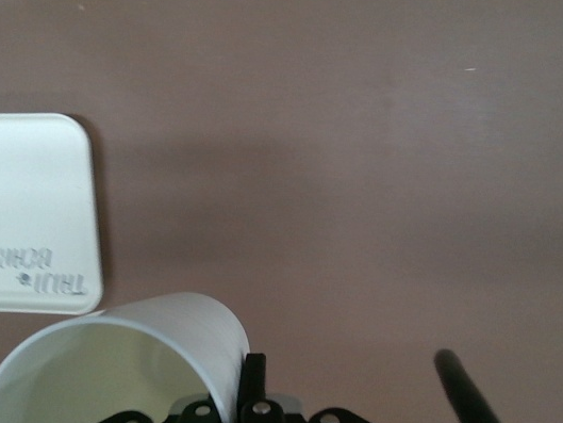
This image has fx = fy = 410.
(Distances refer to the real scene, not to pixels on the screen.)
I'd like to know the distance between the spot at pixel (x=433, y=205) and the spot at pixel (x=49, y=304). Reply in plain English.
Straight-line distance, the spot at pixel (x=433, y=205) to the spot at pixel (x=49, y=304): 43.4 cm.
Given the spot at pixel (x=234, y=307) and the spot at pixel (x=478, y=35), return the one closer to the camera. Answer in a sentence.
Measured from the camera, the closer of the spot at pixel (x=234, y=307) and the spot at pixel (x=478, y=35) is the spot at pixel (x=478, y=35).
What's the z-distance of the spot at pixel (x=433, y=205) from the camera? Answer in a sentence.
Along the camera's viewing axis, the spot at pixel (x=433, y=205) is 41.7 cm out.
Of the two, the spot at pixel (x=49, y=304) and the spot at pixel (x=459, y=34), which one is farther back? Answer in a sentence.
Of the spot at pixel (x=49, y=304) and the spot at pixel (x=459, y=34), the one with the larger depth is the spot at pixel (x=49, y=304).
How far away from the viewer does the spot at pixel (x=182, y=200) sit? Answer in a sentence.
As far as I can tell, the spot at pixel (x=182, y=200) is 43.1 cm from the camera.
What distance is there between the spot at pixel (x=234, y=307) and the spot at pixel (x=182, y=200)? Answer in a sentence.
Taking depth into account, the spot at pixel (x=234, y=307) and the spot at pixel (x=182, y=200) are 12.9 cm apart.
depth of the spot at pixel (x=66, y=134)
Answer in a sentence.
The distance between the lens and the spot at pixel (x=66, y=134) is 42.3 cm.
